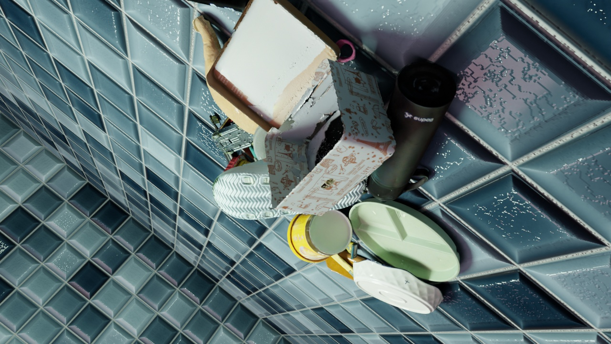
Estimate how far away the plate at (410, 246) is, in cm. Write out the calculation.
Edges: (349, 211), (459, 267)
Real size across the line of sight ≈ 23.6 cm
Size in the image = √((459 − 349)² + (267 − 211)²) = 123 px
Focal length ≈ 440 px
Depth = focal length × real size ÷ size in the image = 440 × 23.6 ÷ 123 = 84.4 cm
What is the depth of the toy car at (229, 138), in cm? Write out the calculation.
Edges: (211, 136), (252, 136)
Real size across the line of sight ≈ 8.3 cm
Size in the image = 252 − 211 = 41 px
Depth = focal length × real size ÷ size in the image = 440 × 8.3 ÷ 41 = 89.1 cm
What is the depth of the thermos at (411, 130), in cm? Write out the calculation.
Edges: (433, 63), (387, 200)
Real size across the line of sight ≈ 19.7 cm
Size in the image = √((433 − 387)² + (200 − 63)²) = 145 px
Depth = focal length × real size ÷ size in the image = 440 × 19.7 ÷ 145 = 59.8 cm
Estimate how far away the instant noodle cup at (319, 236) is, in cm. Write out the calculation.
Edges: (287, 236), (352, 236)
Real size across the line of sight ≈ 13.6 cm
Size in the image = 352 − 287 = 65 px
Depth = focal length × real size ÷ size in the image = 440 × 13.6 ÷ 65 = 92.1 cm
